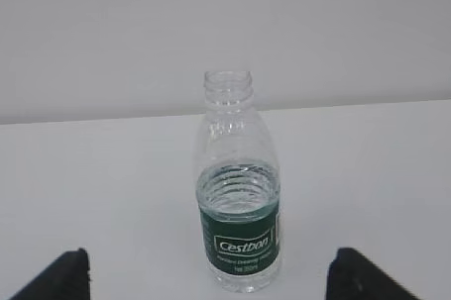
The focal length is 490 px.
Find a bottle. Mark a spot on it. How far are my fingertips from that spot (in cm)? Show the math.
Where the fingertips would meet: at (203, 266), depth: about 12.1 cm
Bottle: at (238, 197), depth: about 32.8 cm
Ahead = object depth - fingertip depth = 32.8 - 12.1 = 20.7 cm
Right of the fingertips: about 2.1 cm
Down from the fingertips: about -0.3 cm
Straight-line distance = sqrt(ahead^2 + right^2 + down^2) = sqrt(20.7^2 + 2.1^2 + (-0.3)^2) = 20.8 cm
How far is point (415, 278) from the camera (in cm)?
37.2
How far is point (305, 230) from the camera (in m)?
0.425
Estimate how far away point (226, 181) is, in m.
0.327
